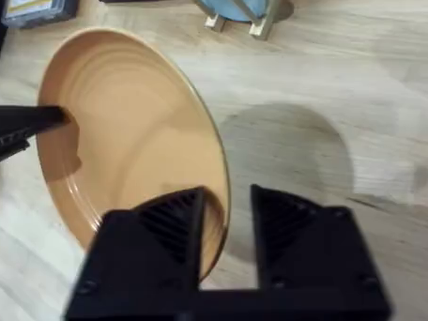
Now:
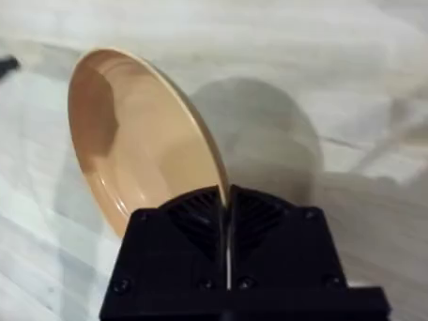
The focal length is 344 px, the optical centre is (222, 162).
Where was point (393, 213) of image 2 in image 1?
[418, 276]
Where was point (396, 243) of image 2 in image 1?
[422, 308]
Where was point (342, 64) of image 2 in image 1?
[367, 131]
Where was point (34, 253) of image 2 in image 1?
[60, 292]
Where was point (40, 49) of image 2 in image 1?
hidden
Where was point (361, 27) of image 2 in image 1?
[385, 99]
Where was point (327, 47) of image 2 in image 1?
[353, 115]
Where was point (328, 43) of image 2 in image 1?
[355, 112]
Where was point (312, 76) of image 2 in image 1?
[338, 140]
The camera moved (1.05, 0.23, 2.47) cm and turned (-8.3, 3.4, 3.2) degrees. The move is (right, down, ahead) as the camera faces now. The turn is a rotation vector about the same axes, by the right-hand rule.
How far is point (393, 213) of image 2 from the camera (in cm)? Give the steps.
In image 1: (418, 276)
Lens distortion: small
With the camera's turn undone = (418, 276) rotated by (8.3, -3.4, -3.2) degrees = (390, 211)
Disparity in x = 390 - 393 = -3 px, too small to triangulate
Depth by eye ~ 27.7 cm
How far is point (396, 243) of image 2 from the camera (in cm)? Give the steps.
In image 1: (422, 308)
Lens distortion: small
With the camera's turn undone = (422, 308) rotated by (8.3, -3.4, -3.2) degrees = (393, 239)
Disparity in y = 239 - 243 = -4 px, too small to triangulate
Depth by eye ~ 27.6 cm
